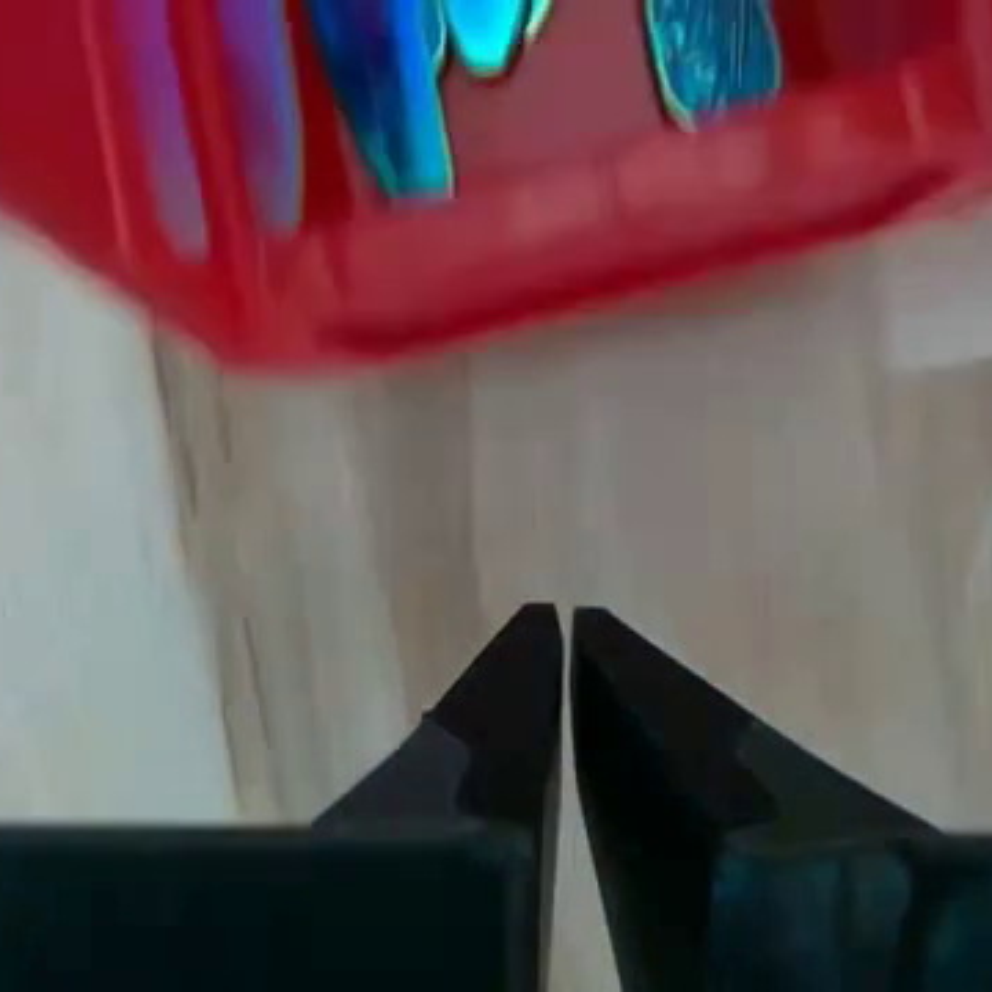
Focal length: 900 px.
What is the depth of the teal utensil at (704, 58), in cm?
15.2
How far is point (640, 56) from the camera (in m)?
0.153
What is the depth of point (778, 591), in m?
0.155
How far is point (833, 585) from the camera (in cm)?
15.4
